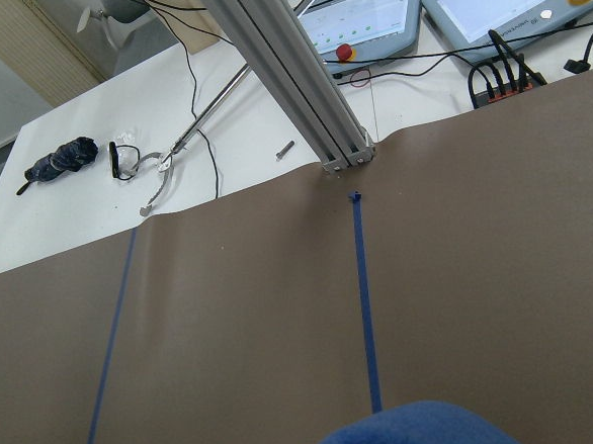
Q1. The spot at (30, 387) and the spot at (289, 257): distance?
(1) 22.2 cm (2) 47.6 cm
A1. 2

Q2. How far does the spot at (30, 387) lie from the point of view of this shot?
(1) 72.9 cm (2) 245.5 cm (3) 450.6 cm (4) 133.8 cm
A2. 1

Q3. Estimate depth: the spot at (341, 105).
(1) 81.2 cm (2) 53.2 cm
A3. 2

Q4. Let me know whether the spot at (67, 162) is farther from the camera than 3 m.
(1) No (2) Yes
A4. 1

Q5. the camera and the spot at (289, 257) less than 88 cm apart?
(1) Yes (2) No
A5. 1

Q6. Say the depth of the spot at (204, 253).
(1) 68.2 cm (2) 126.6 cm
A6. 1

